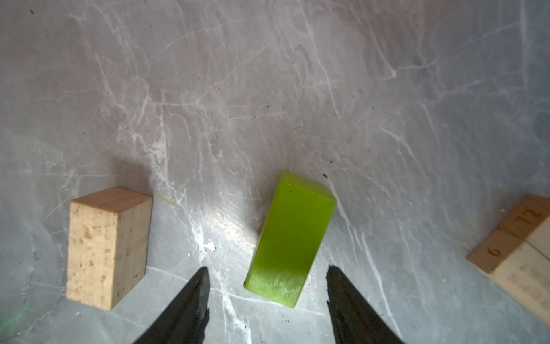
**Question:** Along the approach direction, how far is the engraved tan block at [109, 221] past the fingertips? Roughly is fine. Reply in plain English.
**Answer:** The approach-axis offset between the TCP and the engraved tan block at [109, 221] is 0.02 m.

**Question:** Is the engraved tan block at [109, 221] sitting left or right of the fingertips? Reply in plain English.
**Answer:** Compared with the jaws, the engraved tan block at [109, 221] is off to the left.

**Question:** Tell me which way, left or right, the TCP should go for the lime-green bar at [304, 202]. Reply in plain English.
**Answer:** The lime-green bar at [304, 202] is positioned to the gripper's right.

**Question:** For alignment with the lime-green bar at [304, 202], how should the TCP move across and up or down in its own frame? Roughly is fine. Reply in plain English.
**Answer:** The sideways and vertical offset from the gripper's axis to the lime-green bar at [304, 202] is 0.02 m right and 0.03 m up.

